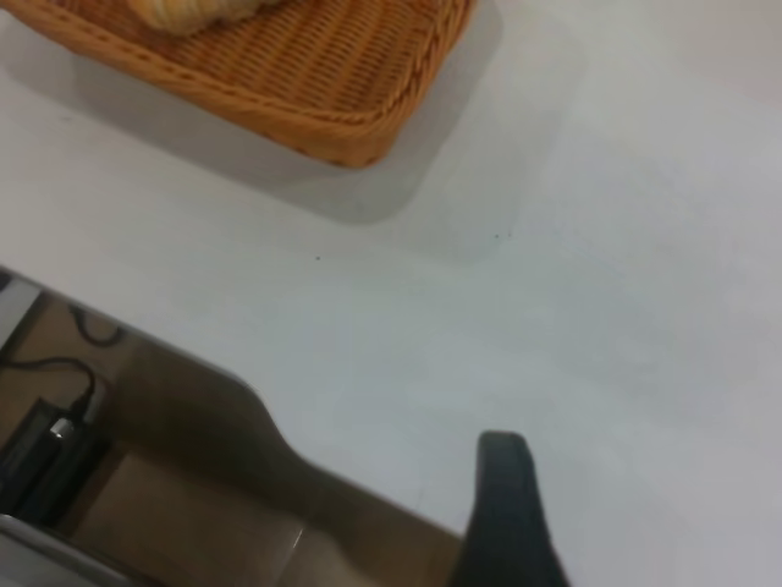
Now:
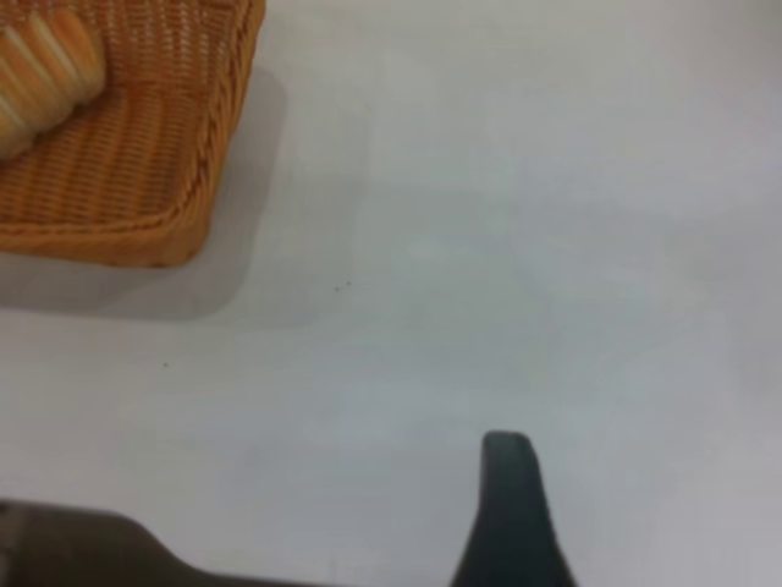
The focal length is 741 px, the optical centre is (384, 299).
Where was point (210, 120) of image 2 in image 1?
[435, 33]
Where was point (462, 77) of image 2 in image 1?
[691, 56]
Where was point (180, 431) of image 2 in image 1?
[315, 324]
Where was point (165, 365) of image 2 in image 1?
[318, 258]
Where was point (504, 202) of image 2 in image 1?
[696, 198]
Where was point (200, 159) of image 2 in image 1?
[415, 70]
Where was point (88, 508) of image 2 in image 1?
[217, 366]
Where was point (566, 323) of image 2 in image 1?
[724, 340]
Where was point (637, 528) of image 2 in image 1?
[731, 564]
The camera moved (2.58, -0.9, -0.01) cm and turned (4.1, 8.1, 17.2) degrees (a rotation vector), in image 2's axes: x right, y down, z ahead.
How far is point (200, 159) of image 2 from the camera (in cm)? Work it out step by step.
In image 1: (415, 70)
Lens distortion: small
With the camera's turn undone = (415, 70) rotated by (-4.1, -8.1, -17.2) degrees = (251, 141)
Disparity in x = 251 - 200 = 51 px
Pixels from centre = 251 - 384 = -133 px
Depth = (focal length · move right - pixels from centre · move ahead) / disparity = (741 · 2.58 - (-133) · (-0.01)) / 51 = (1911.78 - 1.33) / 51 = 1910.45 / 51 = 37.5 cm
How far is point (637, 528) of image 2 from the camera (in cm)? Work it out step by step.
In image 1: (731, 564)
Lens distortion: small
With the camera's turn undone = (731, 564) rotated by (-4.1, -8.1, -17.2) degrees = (685, 510)
Disparity in x = 685 - 637 = 48 px
Pixels from centre = 685 - 384 = 301 px
Depth = (focal length · move right - pixels from centre · move ahead) / disparity = (741 · 2.58 - 301 · (-0.01)) / 48 = (1911.78 - (-3.01)) / 48 = 1914.79 / 48 = 39.9 cm
